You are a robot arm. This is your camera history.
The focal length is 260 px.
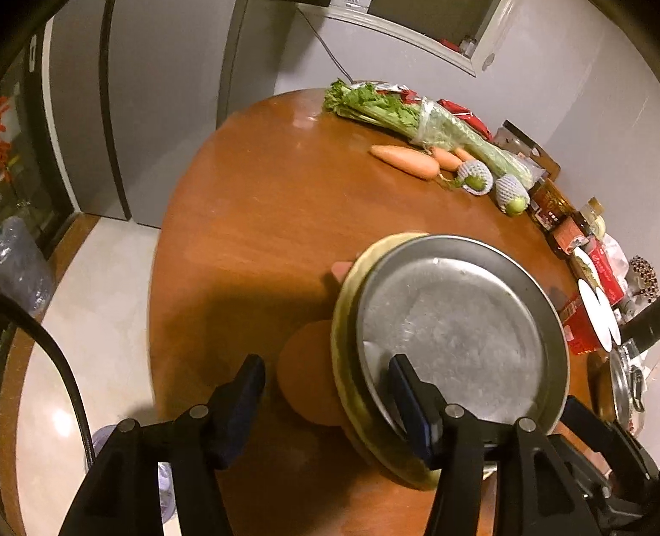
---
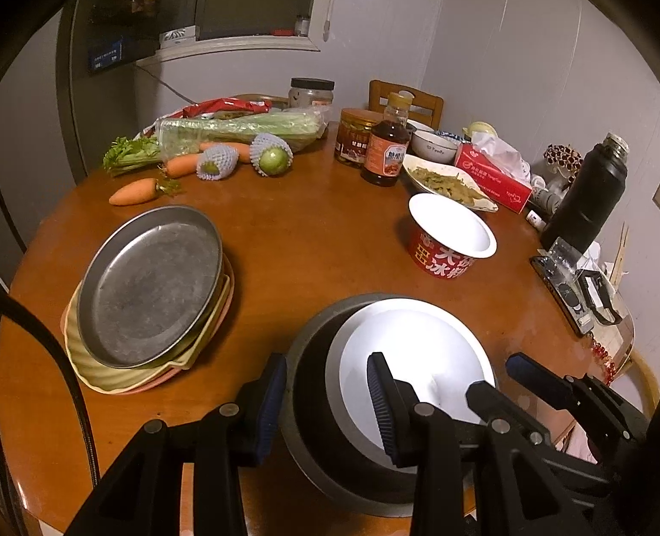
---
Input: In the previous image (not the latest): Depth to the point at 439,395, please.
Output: 3.2 in or so.
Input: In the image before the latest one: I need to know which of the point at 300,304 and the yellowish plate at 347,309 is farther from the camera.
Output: My answer is the point at 300,304.
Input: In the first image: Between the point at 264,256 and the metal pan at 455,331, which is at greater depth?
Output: The point at 264,256 is further away.
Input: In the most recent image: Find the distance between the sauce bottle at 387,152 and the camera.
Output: Its depth is about 14.1 in.
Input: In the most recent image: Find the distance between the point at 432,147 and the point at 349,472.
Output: Approximately 22.5 in.
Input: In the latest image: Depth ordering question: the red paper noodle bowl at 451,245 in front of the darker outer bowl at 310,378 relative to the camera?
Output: No
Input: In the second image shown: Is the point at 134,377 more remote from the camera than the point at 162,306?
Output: No
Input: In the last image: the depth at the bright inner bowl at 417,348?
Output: That's 6.6 in.
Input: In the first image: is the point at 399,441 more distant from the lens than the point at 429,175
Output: No
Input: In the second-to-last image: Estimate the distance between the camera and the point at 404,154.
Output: 11.5 in or so.
